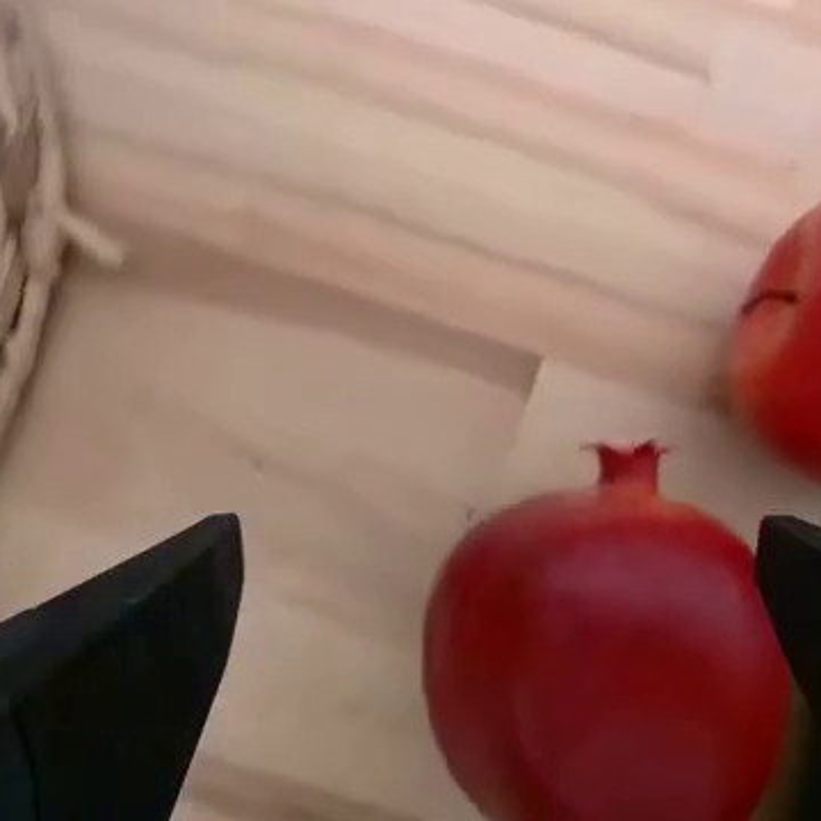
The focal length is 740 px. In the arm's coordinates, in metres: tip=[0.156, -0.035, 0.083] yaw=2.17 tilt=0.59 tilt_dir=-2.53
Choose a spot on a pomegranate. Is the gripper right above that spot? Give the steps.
Pomegranate: pixel (607, 639)
Spot straight below the gripper: (491, 554)
Offset right in the picture ≈ 0.020 m
Offset up in the picture ≈ -0.016 m
Picture right, in the arm's axes = (cos(yaw), sin(yaw)) = (cos(2.17), sin(2.17)) = (-0.564, 0.826)
Picture up, in the arm's axes = (-sin(yaw), cos(yaw)) = (-0.826, -0.564)
Move = offset right × picture right + offset up × picture up = 0.020 × (-0.564, 0.826) + (-0.016) × (-0.826, -0.564) = (0.002, 0.026) m
New position = tip + move = (0.156, -0.035) + (0.002, 0.026) = (0.158, -0.009) m
Distance to move = √(0.002² + 0.026²) = 0.026 m
Lined up (within 0.02 m)? 0.026 ≥ 0.02, so no
